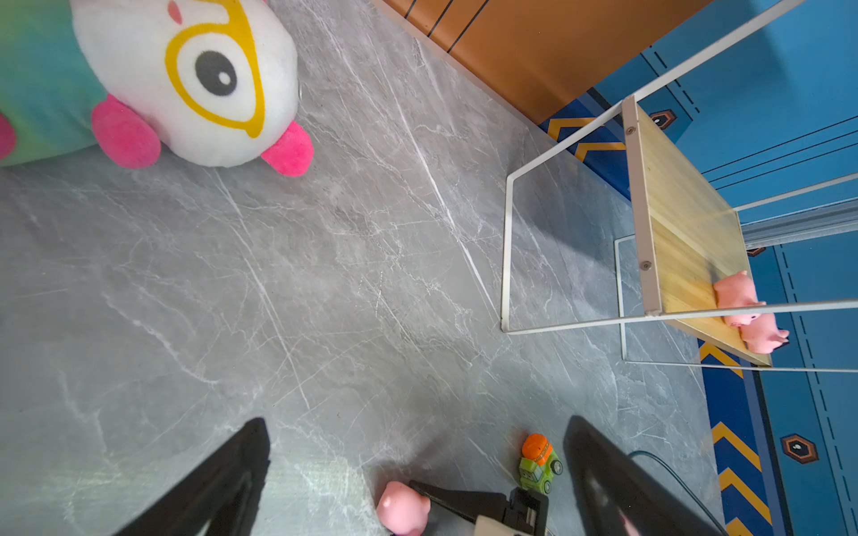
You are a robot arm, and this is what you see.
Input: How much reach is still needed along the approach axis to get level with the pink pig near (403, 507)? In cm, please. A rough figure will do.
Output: 6 cm
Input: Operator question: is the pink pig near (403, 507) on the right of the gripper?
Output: No
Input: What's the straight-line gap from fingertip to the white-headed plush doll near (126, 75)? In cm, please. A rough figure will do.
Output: 22 cm
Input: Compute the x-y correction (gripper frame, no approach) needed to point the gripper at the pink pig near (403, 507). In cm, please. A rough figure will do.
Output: Left: 1 cm / down: 17 cm
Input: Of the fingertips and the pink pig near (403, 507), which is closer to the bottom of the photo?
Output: The pink pig near (403, 507)
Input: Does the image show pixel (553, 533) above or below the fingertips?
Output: Below
